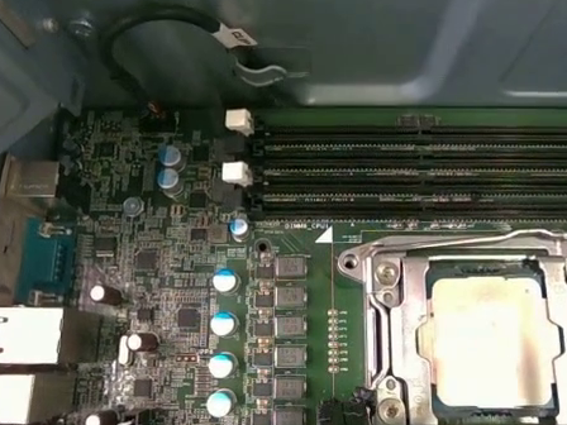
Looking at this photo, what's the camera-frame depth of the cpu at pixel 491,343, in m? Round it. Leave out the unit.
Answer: 0.17
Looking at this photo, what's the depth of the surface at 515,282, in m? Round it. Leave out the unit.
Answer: 0.17
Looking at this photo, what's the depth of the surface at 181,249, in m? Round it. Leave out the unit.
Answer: 0.19
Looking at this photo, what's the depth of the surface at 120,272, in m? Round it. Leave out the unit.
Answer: 0.19
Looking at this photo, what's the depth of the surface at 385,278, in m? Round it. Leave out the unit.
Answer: 0.18
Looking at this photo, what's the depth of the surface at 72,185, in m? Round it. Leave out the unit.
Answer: 0.19
